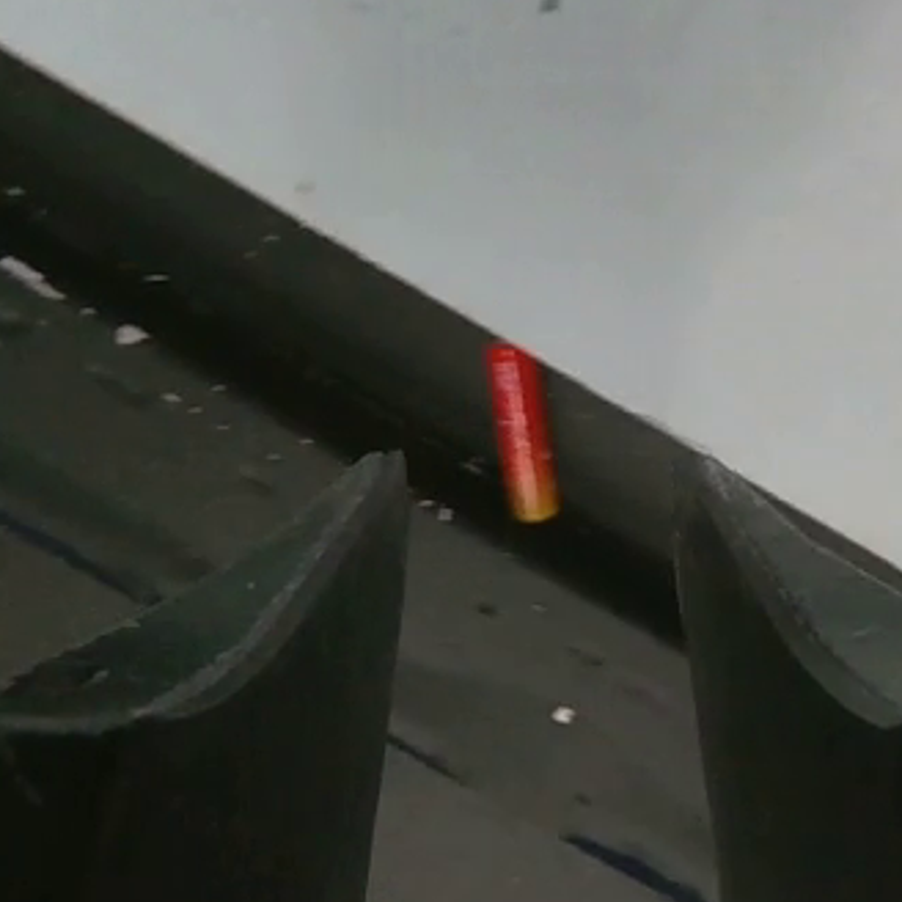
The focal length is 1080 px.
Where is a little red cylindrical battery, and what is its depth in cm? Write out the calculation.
Position in the image: (521, 430)
Edges: (512, 348), (533, 520)
Apparent span = √((533 − 512)² + (520 − 348)²) = 173 px
True span ≈ 4.0 cm
Depth = focal length × true span ÷ apparent span = 1080 × 4.0 ÷ 173 = 25.0 cm
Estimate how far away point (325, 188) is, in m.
0.218
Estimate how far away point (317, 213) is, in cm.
22.0
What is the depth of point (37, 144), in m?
0.229
